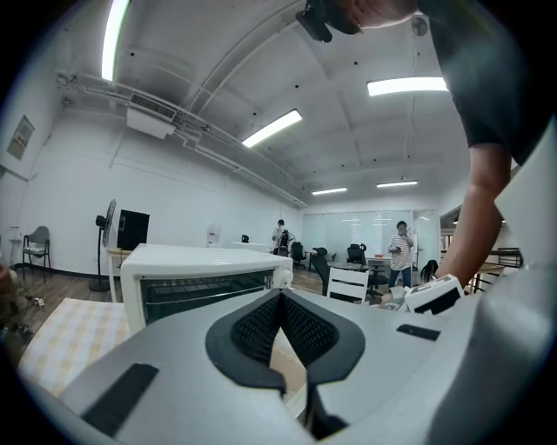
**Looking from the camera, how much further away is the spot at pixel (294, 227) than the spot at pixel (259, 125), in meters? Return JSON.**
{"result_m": 2.91}

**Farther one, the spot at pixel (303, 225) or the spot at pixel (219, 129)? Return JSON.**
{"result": "spot at pixel (303, 225)"}

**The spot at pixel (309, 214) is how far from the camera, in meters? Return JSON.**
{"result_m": 5.70}

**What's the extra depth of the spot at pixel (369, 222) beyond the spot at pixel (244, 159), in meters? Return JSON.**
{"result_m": 0.61}

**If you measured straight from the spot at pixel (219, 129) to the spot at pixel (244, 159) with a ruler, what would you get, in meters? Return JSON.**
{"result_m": 1.56}

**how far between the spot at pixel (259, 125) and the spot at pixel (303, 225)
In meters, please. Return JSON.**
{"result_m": 4.22}

